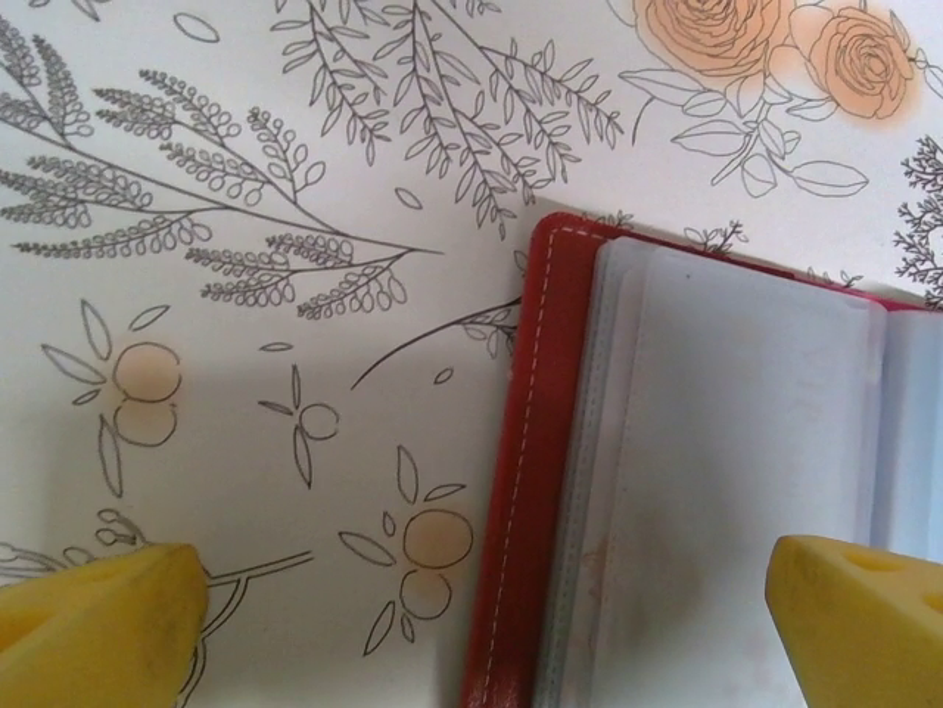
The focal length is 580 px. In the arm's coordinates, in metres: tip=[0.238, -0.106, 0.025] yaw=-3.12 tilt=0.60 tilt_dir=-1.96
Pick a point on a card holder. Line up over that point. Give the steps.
Card holder: pixel (707, 443)
Going straight down, the gripper lands at: (468, 546)
Gap right in the picture ≈ 0.044 m
Gap up in the picture ≈ 0.018 m
Picture right, in the arm's axes = (cos(yaw), sin(yaw)) = (cos(-3.12), sin(-3.12)) = (-1.000, -0.022)
Picture up, in the arm's axes = (-sin(yaw), cos(yaw)) = (0.022, -1.000)
Move = gap right × picture right + gap up × picture up = 0.044 × (-1.000, -0.022) + 0.018 × (0.022, -1.000) = (-0.044, -0.019) m
Goal = tip + move = (0.238, -0.106) + (-0.044, -0.019) = (0.194, -0.125) m
Distance to move = √((-0.044)² + (-0.019)²) = 0.048 m
Lined up already (within 0.02 m)? 0.048 ≥ 0.02, so no
